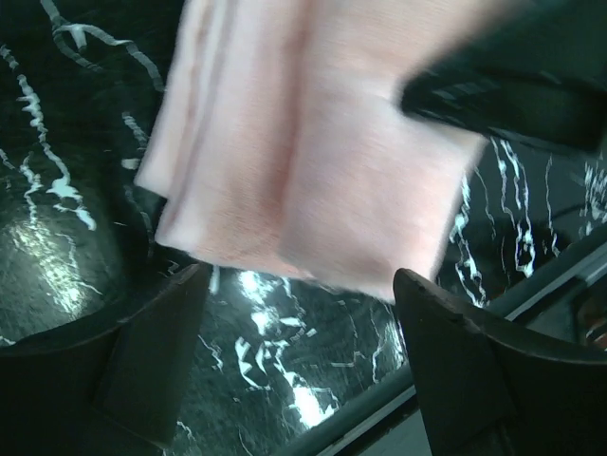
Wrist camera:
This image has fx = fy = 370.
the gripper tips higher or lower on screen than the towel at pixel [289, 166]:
Lower.
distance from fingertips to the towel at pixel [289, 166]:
5.8 centimetres.
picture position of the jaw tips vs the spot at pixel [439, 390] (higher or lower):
Higher.
